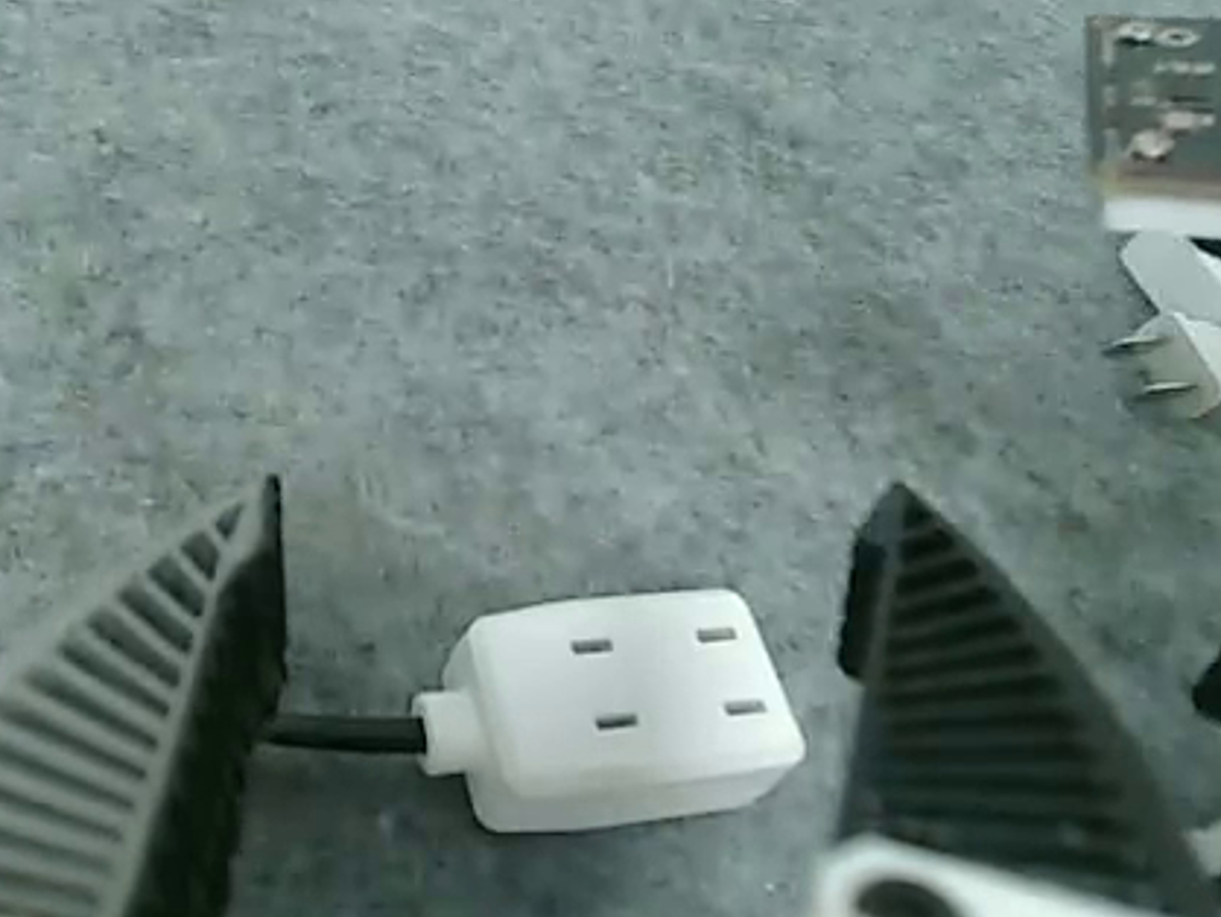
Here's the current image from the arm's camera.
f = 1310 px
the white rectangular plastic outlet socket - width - 32 mm.
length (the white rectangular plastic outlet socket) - 54 mm.
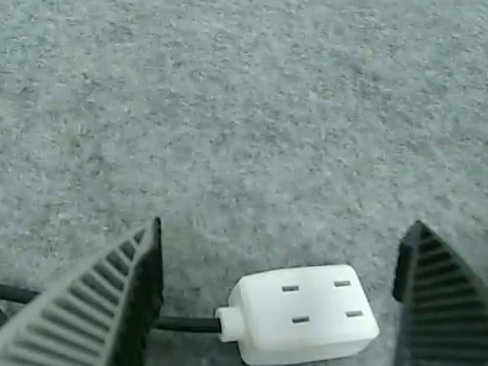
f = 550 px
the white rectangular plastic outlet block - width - 32 mm.
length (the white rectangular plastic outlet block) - 54 mm.
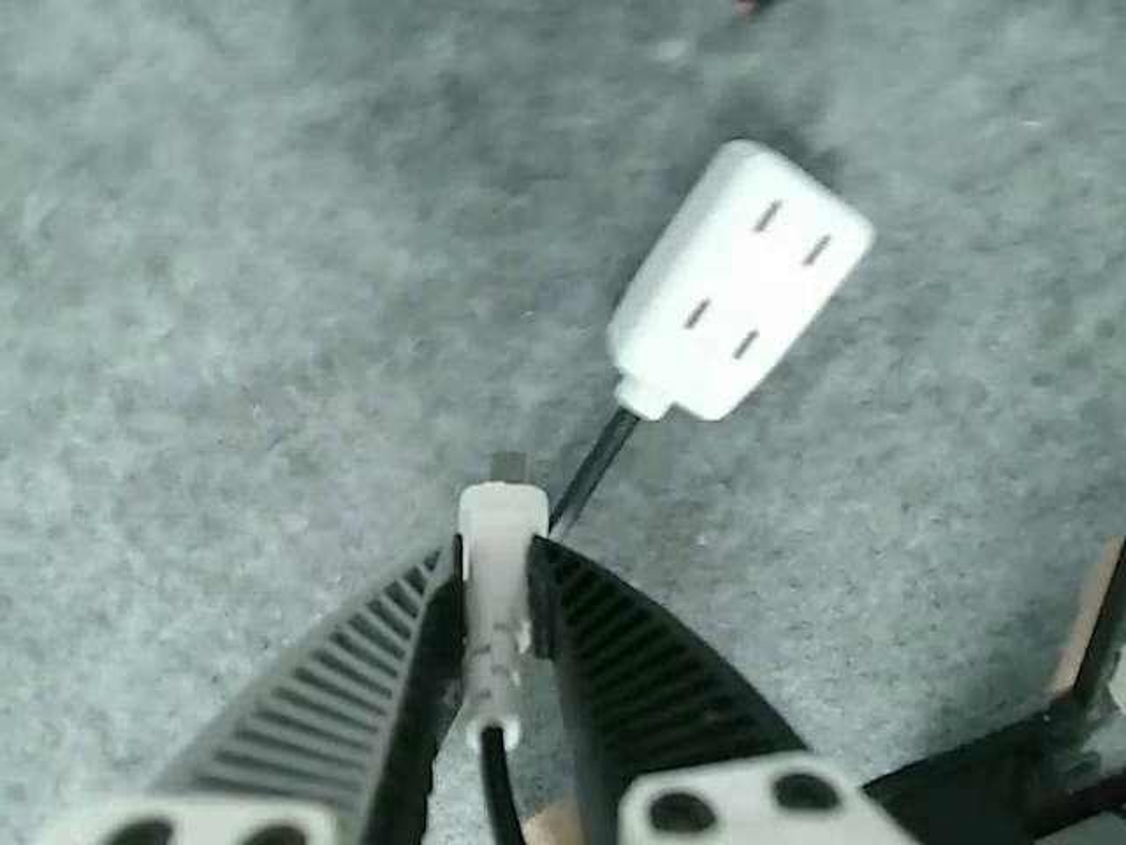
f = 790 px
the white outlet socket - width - 34 mm.
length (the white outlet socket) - 58 mm.
